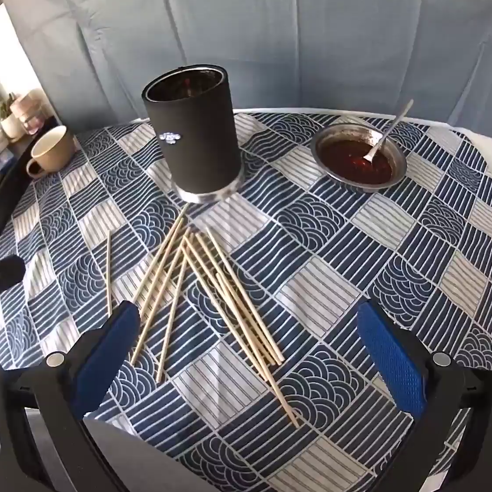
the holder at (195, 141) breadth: 9.8 centimeters
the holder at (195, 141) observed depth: 30.4 centimeters
